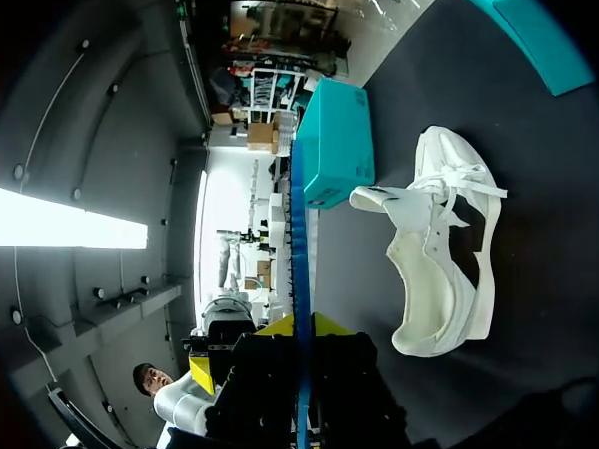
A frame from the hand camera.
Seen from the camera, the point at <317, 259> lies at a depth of 90.5 cm.
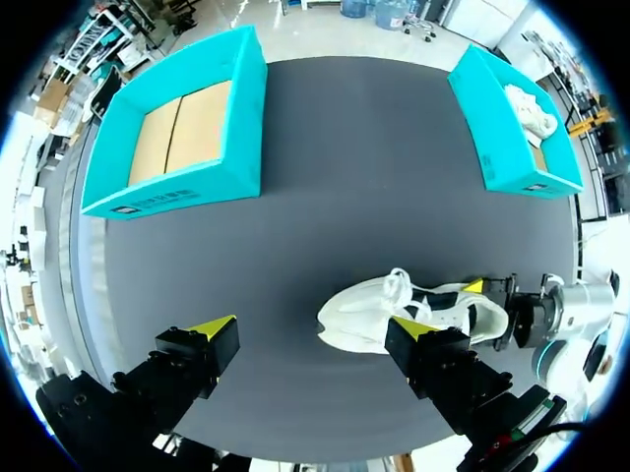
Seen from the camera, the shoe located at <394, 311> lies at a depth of 23.4 cm.
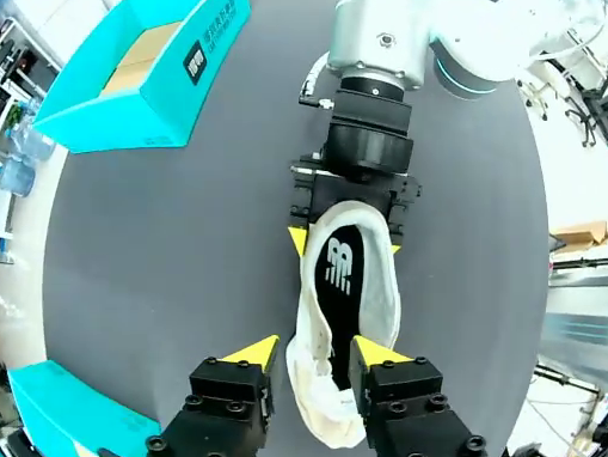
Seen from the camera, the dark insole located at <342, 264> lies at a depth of 26.6 cm.
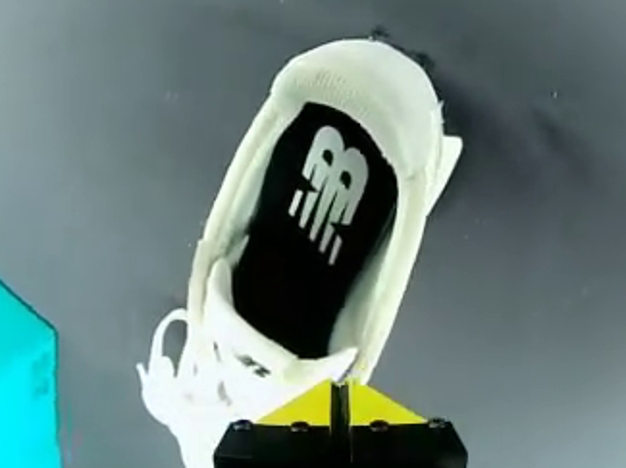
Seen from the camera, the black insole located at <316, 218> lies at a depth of 18.7 cm.
